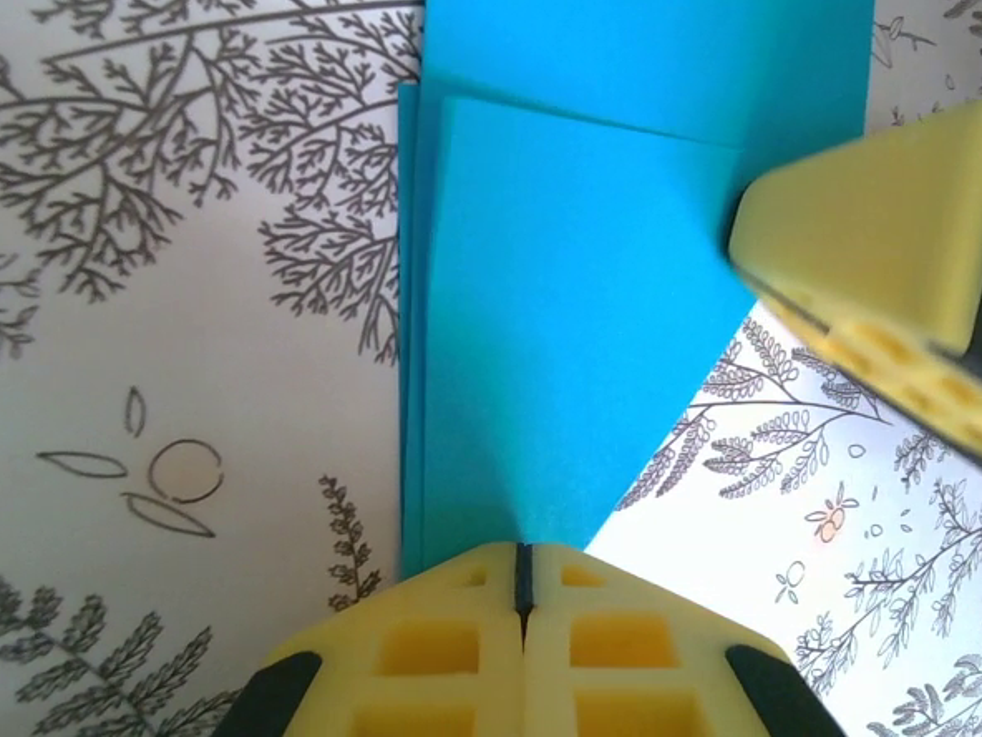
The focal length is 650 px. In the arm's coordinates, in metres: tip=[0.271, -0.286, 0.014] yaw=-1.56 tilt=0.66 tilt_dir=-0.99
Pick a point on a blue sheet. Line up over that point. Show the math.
Blue sheet: at (730, 43)
Going straight down, the gripper lands at: (512, 569)
Gap right in the picture ≈ 0.044 m
Gap up in the picture ≈ 0.082 m
Picture right, in the arm's axes = (cos(yaw), sin(yaw)) = (cos(-1.56), sin(-1.56)) = (0.011, -1.000)
Picture up, in the arm's axes = (-sin(yaw), cos(yaw)) = (1.000, 0.011)
Move = gap right × picture right + gap up × picture up = 0.044 × (0.011, -1.000) + 0.082 × (1.000, 0.011) = (0.082, -0.043) m
Target = tip + move = (0.271, -0.286) + (0.082, -0.043) = (0.353, -0.329) m
Length of the move = √(0.082² + (-0.043)²) = 0.093 m
Lined up to begin with (within 0.02 m)? 0.093 ≥ 0.02, so no
